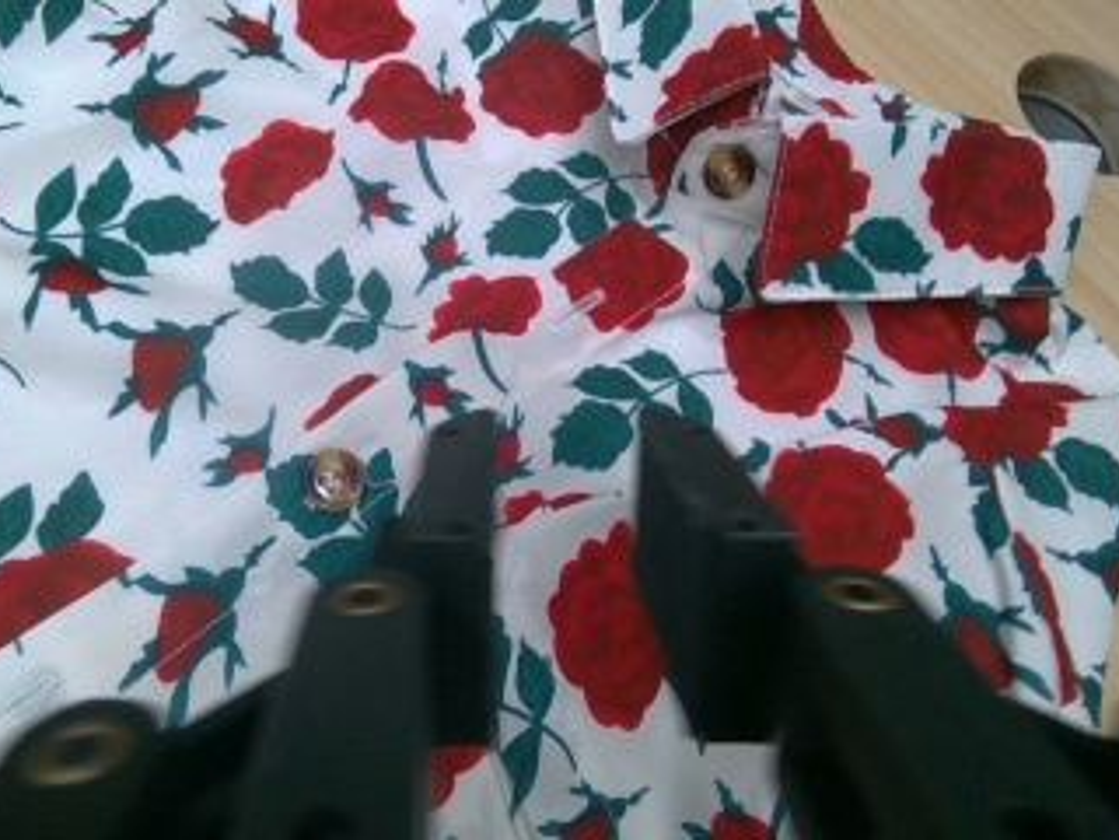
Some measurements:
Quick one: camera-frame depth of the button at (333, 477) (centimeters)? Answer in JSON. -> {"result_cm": 16.1}
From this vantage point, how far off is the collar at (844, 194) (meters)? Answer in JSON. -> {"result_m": 0.177}
